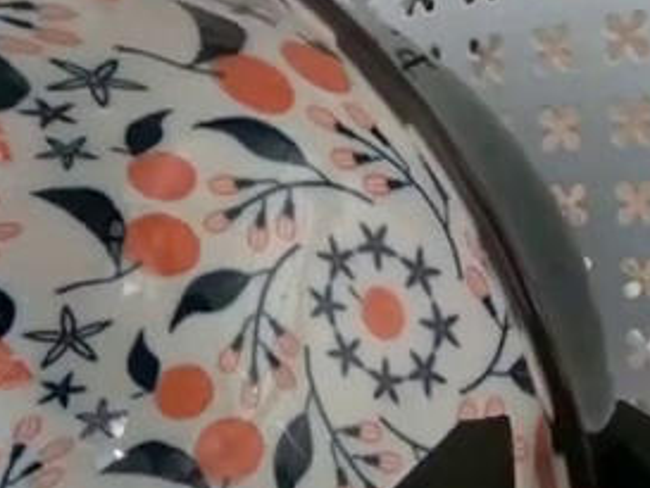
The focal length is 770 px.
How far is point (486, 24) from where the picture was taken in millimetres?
256

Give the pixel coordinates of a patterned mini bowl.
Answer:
(220, 265)

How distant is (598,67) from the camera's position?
0.235 metres

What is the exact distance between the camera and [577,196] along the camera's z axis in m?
0.249

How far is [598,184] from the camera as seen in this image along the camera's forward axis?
24.3 cm
